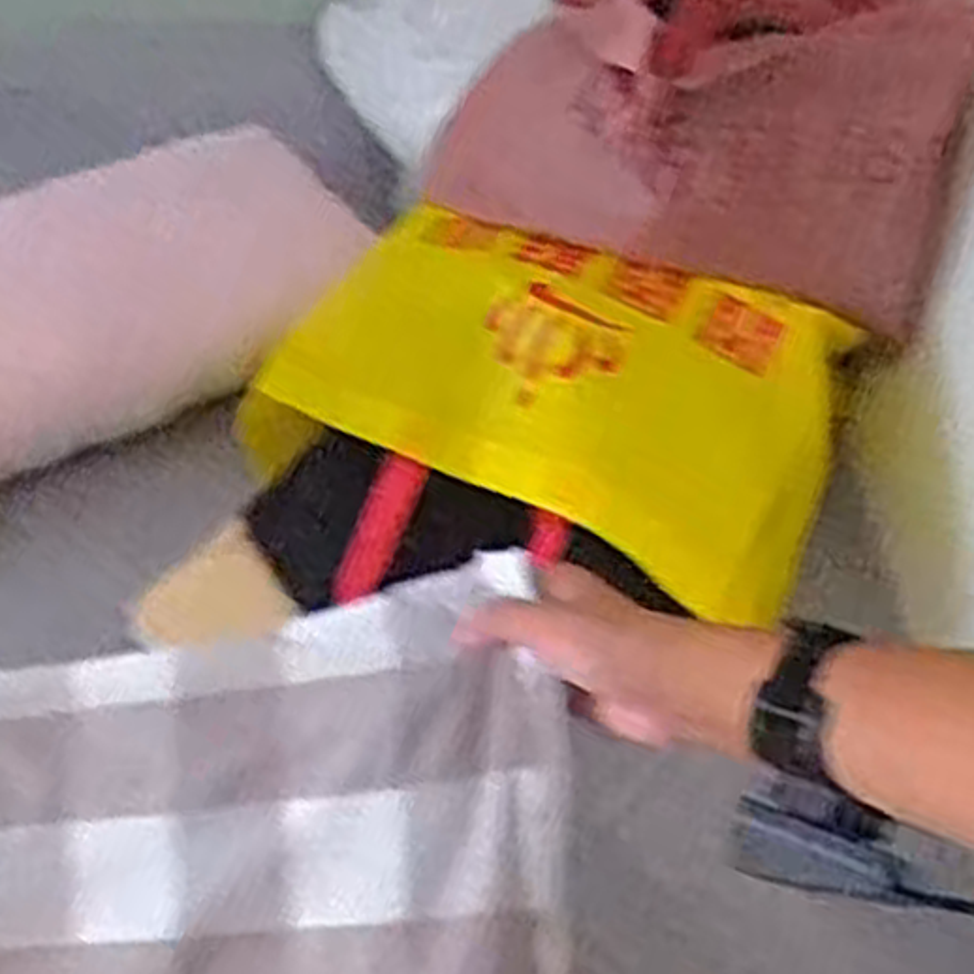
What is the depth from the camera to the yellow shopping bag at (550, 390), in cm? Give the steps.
Edges: (285, 335), (820, 508)
Real size across the view ≈ 39.1 cm
Size in pixels = sqrt((820 - 285)^2 + (508 - 335)^2) = 562 px
Focal length ≈ 1360 px
Distance = focal length * real size / size in pixels = 1360 * 39.1 / 562 = 94.6 cm
